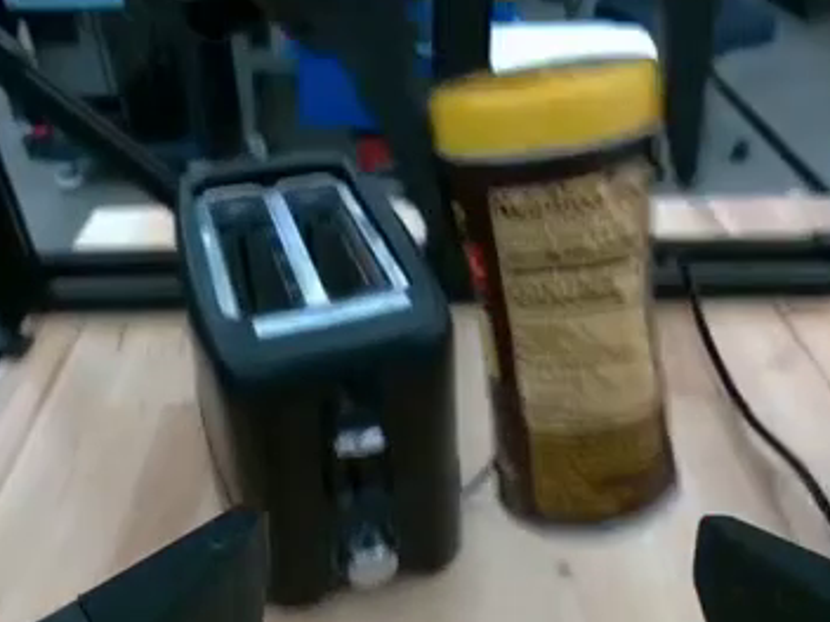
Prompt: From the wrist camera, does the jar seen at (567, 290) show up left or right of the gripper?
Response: Right

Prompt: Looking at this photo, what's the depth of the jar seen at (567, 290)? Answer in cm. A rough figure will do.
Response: 16 centimeters

